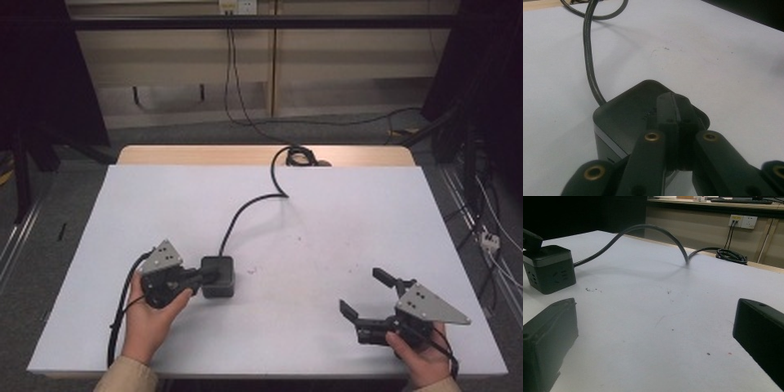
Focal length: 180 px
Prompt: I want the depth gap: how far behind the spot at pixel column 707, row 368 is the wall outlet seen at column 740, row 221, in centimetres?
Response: 111

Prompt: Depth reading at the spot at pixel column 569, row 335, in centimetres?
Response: 8

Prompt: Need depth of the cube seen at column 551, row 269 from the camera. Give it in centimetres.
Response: 25

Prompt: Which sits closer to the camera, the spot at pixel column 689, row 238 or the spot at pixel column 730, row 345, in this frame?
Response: spot at pixel column 730, row 345

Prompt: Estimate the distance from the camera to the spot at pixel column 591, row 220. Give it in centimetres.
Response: 91

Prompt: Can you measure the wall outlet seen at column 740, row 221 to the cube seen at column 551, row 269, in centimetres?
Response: 135

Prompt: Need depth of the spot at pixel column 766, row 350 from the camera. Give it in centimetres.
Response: 7

